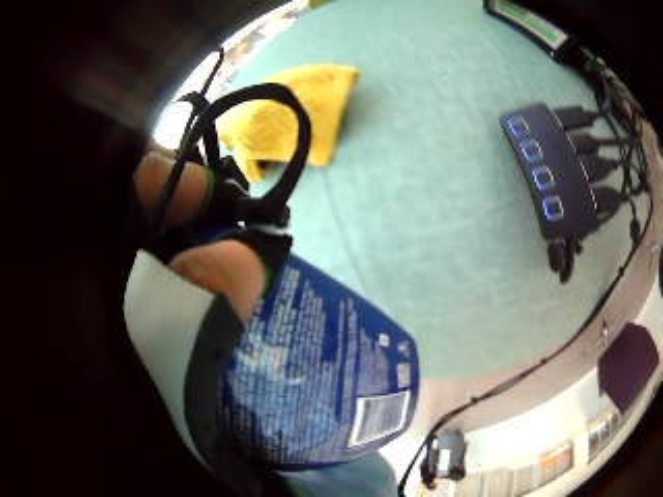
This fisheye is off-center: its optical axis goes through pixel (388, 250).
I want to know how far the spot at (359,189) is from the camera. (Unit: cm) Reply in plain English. Relative to the camera, the spot at (359,189) sits at a depth of 13.0cm.
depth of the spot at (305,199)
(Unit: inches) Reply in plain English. The depth of the spot at (305,199) is 5.8in.
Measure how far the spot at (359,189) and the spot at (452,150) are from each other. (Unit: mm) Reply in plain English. A straight line from the spot at (359,189) to the spot at (452,150) would be 78mm long.
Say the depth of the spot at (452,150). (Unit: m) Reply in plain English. In this image, the depth of the spot at (452,150) is roughly 0.103m.
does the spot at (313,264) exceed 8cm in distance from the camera yes
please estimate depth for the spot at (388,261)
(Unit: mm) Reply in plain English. The spot at (388,261) sits 141mm from the camera.
